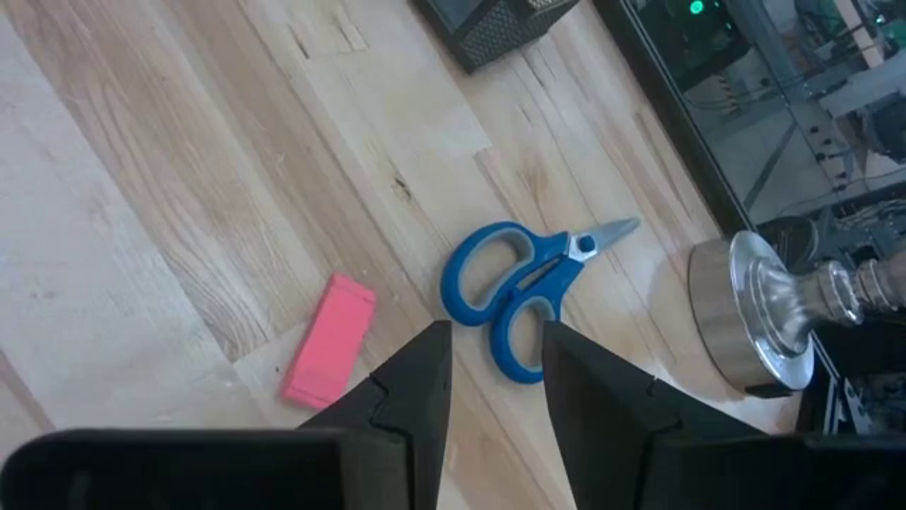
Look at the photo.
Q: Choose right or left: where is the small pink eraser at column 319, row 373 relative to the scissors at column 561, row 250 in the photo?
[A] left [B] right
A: [A] left
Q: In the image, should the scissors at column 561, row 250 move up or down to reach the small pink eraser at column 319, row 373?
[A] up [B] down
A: [B] down
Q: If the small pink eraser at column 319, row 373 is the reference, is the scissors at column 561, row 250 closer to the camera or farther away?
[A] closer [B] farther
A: [B] farther
